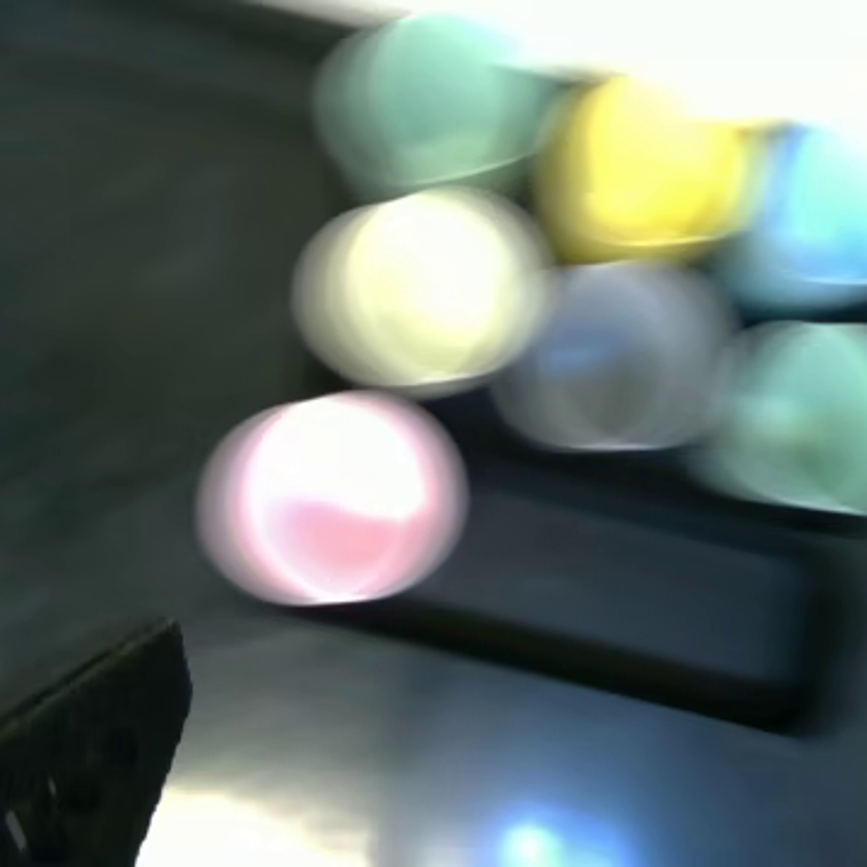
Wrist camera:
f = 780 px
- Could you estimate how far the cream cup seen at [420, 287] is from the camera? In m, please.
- roughly 0.296 meters
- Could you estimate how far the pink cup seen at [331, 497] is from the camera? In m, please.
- roughly 0.299 meters
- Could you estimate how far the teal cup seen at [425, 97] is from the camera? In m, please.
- roughly 0.304 meters
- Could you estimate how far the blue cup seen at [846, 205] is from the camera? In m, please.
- roughly 0.322 meters
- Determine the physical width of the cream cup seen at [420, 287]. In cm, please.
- roughly 7.5 centimeters
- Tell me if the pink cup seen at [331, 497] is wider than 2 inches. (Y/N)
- Y
